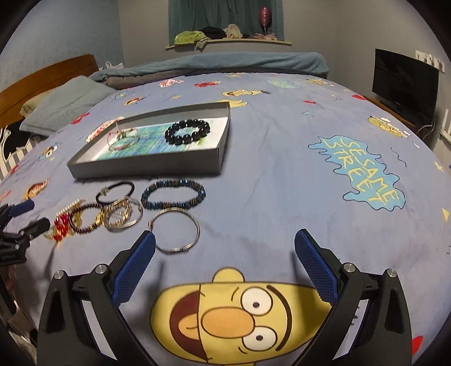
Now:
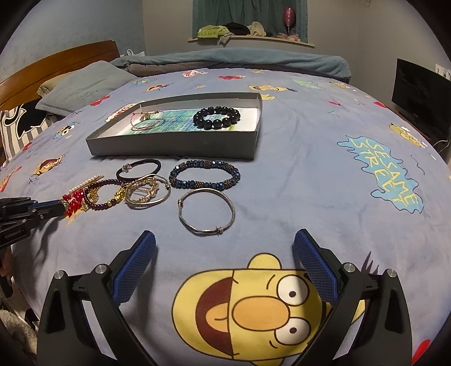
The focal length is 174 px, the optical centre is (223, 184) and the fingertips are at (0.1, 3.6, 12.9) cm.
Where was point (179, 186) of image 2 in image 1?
[150, 208]
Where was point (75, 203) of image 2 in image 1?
[62, 227]
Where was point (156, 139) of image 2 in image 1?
[129, 161]
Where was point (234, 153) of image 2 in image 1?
[201, 169]
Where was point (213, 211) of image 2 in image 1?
[180, 230]
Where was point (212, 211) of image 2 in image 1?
[179, 231]
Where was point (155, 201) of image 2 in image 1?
[129, 223]
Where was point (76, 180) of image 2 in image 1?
[61, 204]
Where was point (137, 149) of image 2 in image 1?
[113, 171]
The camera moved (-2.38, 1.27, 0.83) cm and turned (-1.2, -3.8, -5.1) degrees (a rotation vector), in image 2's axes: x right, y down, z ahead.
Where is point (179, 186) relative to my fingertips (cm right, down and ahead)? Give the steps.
Match in image 1: (150, 208)
Lens distortion: too large to triangulate
Depth by eye ≈ 16.7 cm
Right of the camera = (x - centre x) * depth / focal length = (179 - 223) * 16.7 / 174 = -4.2 cm
Down from the camera = (y - centre y) * depth / focal length = (186 - 184) * 16.7 / 174 = 0.2 cm
From the fingertips = (right, down, depth) - fingertips = (-4.2, 0.2, 16.7) - (0.1, 3.6, 12.9) = (-4.3, -3.4, 3.8) cm
Between the fingers? no
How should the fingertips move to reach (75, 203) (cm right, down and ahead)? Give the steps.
Match in image 1: (62, 227)
Lens distortion: too large to triangulate
Depth by eye ≈ 16.0 cm
Right of the camera ≈ -18.7 cm
Down from the camera ≈ 2.4 cm
From the fingertips = (right, down, depth) - fingertips = (-18.7, 2.4, 16.0) - (0.1, 3.6, 12.9) = (-18.8, -1.2, 3.1) cm
Between the fingers? no
